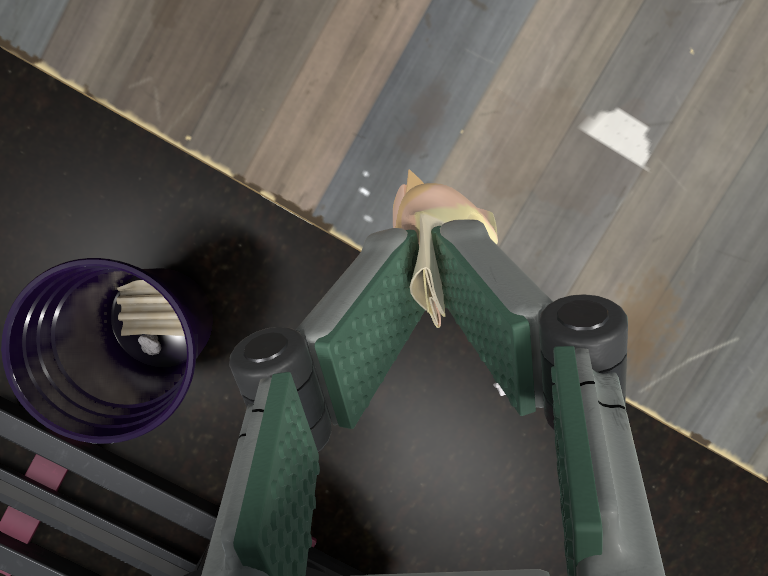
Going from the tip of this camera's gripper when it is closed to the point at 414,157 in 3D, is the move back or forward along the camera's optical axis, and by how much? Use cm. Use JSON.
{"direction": "forward", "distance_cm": 15.1}

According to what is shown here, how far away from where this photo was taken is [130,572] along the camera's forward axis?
3.585 feet

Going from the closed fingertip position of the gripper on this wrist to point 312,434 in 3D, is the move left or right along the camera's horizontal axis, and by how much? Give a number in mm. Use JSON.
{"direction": "left", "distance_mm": 27}

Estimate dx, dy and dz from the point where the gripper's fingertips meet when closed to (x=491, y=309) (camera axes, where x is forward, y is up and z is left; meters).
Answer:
(-0.033, -0.006, -0.010)

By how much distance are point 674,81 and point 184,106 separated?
250mm

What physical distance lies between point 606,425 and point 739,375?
0.284 m

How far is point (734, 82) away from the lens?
0.311 metres

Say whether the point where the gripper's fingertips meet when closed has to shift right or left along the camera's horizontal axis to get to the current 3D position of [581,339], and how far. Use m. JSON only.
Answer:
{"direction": "right", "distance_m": 0.023}

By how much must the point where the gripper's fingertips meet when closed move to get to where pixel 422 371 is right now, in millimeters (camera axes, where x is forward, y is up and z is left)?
(913, -150, -56)

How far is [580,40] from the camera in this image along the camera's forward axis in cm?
30.5

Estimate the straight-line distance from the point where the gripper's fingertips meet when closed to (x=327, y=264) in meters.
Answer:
0.889

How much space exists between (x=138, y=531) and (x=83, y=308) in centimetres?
42.6

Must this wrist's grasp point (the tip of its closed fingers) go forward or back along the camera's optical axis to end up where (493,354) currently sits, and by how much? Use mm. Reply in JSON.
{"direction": "back", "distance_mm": 24}

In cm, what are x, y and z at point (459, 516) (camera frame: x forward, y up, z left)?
(110.8, -42.0, -13.9)

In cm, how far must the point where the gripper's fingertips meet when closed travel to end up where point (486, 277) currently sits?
2.9

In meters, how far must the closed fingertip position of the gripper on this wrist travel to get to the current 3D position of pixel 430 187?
0.033

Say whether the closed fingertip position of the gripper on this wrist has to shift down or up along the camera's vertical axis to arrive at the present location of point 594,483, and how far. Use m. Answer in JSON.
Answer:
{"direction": "down", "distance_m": 0.029}

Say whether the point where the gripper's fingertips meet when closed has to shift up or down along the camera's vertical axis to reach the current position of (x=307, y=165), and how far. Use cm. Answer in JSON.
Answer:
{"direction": "up", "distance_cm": 6.0}

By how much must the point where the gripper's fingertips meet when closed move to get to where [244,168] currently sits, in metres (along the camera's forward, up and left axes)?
(0.148, 0.059, 0.083)

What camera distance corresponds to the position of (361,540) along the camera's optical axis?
1.105 m
